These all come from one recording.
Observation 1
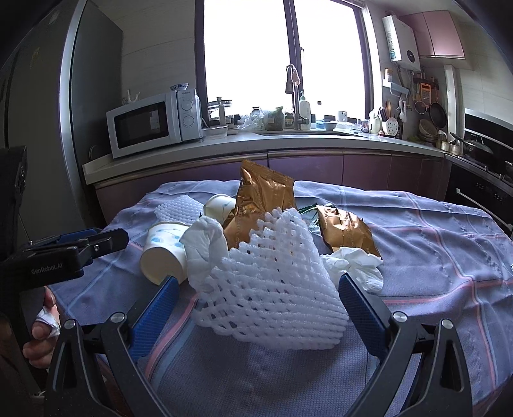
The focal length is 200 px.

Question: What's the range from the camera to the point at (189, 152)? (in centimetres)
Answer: 62.8 centimetres or so.

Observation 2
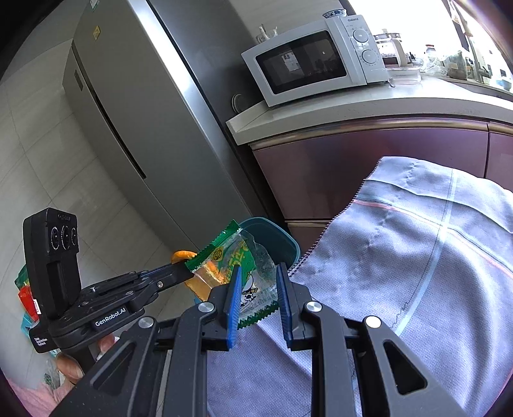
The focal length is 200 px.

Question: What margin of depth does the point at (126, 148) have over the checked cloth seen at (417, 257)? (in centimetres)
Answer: I'd say 57.6 centimetres.

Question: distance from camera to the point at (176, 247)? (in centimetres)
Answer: About 127.8 centimetres from the camera.

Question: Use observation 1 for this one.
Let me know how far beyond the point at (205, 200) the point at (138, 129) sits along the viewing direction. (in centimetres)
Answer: Roughly 31.3 centimetres.

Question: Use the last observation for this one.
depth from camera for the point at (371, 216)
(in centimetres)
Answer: That's 21.1 centimetres.

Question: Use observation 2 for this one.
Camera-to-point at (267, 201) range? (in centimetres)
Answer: Its depth is about 72.1 centimetres.

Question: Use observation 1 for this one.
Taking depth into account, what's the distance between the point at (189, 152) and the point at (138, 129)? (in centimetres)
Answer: Roughly 35.5 centimetres in a straight line.

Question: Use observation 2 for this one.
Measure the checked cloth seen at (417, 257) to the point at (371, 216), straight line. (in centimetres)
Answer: 8.2 centimetres or so.

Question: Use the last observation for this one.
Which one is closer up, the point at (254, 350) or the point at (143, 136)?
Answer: The point at (254, 350), it seems.

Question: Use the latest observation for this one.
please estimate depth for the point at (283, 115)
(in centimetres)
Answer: 47.3 centimetres, roughly.

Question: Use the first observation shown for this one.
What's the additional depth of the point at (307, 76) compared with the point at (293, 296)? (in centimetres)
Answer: That's about 102.4 centimetres.

